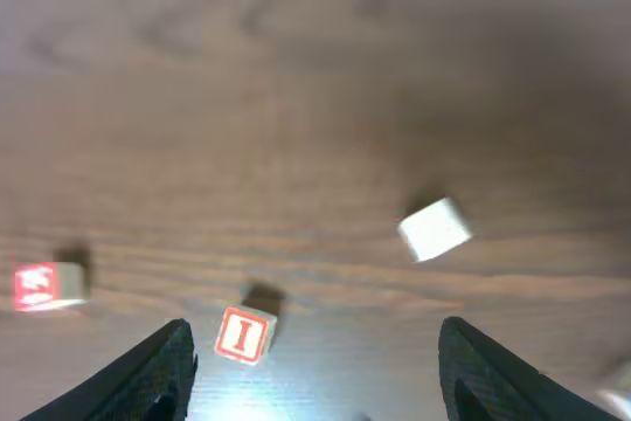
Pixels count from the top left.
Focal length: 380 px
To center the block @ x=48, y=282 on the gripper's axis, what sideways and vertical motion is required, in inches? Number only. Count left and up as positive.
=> +7.5, -3.5
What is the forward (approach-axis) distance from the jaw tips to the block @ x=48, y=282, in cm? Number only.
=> 15.0
